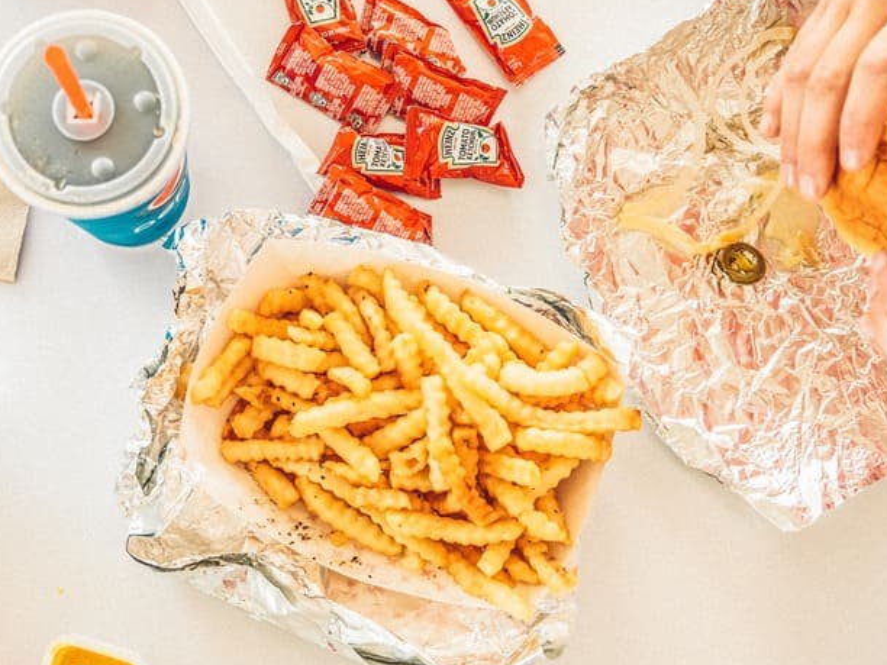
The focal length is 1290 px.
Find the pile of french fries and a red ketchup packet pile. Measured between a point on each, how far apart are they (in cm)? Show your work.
Pile of french fries: at (418, 425), depth: about 64.7 cm
Red ketchup packet pile: at (402, 81), depth: about 75.7 cm
Gap in the image plane: about 19.4 cm
Depth gap = 75.7 - 64.7 = 11.0 cm
Total distance = sqrt(gap in the image plane^2 + depth gap^2) = sqrt(19.4^2 + 11.0^2) = 22.3 cm
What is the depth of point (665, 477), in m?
0.738
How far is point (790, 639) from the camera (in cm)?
73.4
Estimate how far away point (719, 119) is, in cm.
74.6
